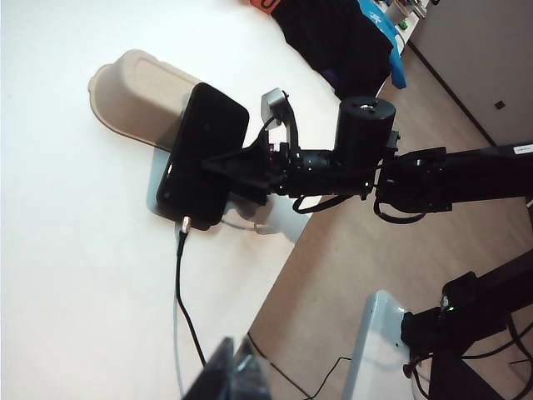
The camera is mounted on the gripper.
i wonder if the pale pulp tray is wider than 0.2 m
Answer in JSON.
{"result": false}
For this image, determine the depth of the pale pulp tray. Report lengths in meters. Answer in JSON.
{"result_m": 0.419}
